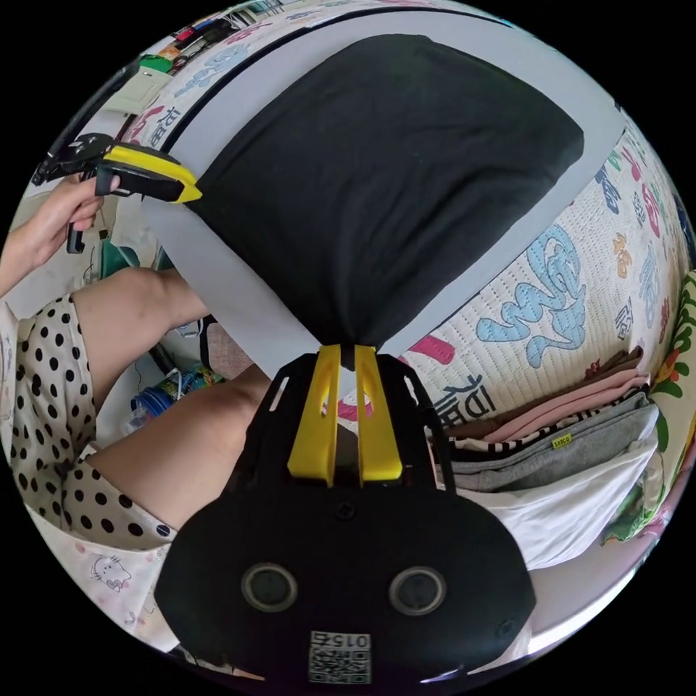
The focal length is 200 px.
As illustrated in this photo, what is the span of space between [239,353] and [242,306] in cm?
79.9

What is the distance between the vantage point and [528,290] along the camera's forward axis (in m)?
0.18

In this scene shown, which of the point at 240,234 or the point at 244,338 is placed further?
the point at 244,338

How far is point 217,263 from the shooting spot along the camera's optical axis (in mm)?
208

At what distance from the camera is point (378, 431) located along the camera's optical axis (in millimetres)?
73

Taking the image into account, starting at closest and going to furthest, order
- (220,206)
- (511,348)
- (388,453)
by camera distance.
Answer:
(388,453)
(220,206)
(511,348)

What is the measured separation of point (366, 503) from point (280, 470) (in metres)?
0.03

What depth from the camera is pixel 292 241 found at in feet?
0.58

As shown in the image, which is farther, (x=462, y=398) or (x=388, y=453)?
(x=462, y=398)

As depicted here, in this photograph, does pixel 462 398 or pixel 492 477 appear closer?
pixel 492 477

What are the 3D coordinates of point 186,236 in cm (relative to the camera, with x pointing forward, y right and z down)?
(19.8, -22.3, -16.3)

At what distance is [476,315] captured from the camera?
0.671 feet

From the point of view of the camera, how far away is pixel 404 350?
0.22 meters

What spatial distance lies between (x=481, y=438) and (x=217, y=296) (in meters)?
0.41

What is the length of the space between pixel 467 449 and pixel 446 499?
0.26m

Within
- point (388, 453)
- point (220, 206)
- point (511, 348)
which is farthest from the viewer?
point (511, 348)

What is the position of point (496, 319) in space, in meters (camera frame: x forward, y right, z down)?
(0.202, 0.172, -0.043)

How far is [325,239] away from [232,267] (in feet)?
0.40

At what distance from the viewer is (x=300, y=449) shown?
2.58 inches

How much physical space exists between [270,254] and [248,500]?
21.0 centimetres

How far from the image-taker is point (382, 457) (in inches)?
2.49

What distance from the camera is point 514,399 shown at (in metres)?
0.24

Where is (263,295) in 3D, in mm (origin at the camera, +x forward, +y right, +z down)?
(216, -98, -69)
